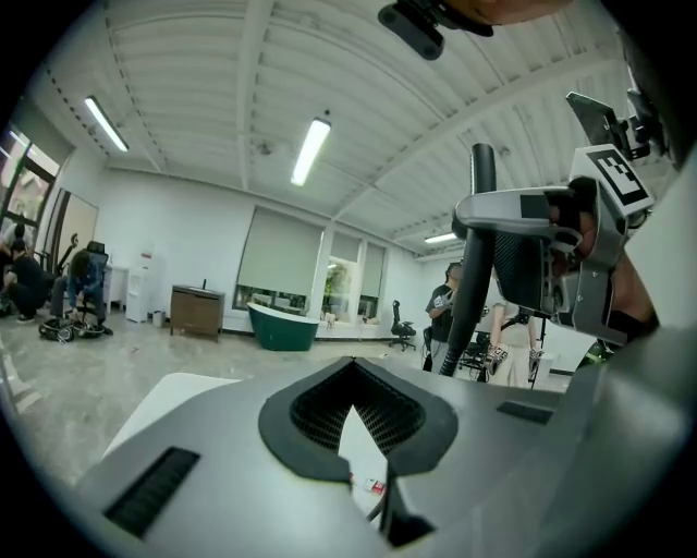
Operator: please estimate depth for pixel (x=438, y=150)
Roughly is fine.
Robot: 5 feet
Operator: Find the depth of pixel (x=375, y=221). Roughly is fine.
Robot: 12 feet
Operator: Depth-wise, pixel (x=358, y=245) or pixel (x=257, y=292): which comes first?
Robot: pixel (x=257, y=292)
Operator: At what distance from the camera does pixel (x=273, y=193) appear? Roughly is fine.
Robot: 9 feet
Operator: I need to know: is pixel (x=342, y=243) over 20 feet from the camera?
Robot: no
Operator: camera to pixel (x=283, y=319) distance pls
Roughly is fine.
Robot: 8 feet
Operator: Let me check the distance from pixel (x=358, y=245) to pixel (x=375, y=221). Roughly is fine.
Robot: 2 feet
